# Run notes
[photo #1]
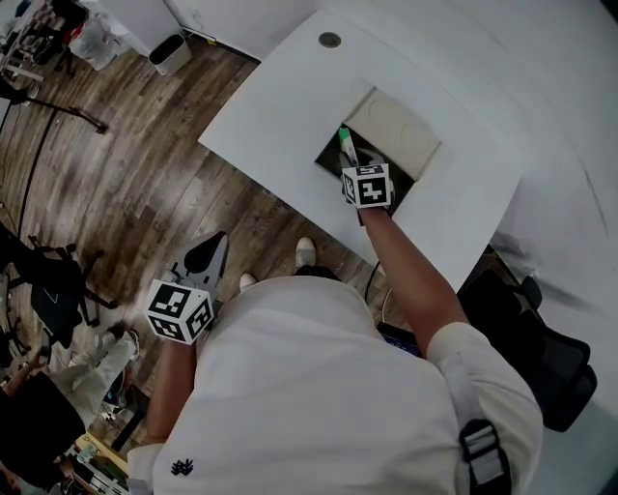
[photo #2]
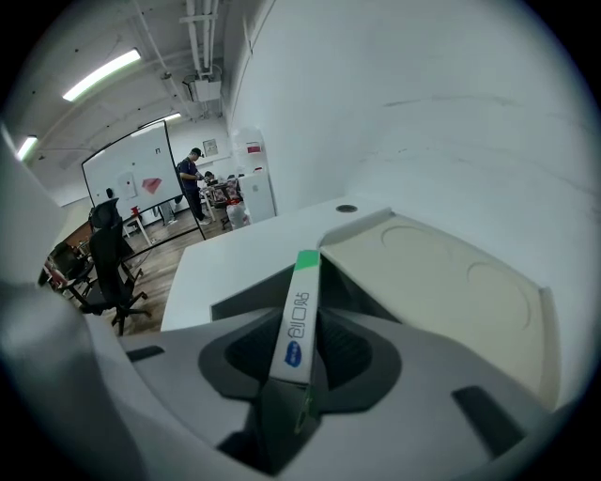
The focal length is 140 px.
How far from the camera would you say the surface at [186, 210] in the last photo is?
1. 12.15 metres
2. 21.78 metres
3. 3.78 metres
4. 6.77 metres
3
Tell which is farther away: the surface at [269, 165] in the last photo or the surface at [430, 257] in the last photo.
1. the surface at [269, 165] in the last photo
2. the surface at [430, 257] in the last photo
1
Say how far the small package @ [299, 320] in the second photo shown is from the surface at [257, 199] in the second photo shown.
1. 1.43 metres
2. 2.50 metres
1
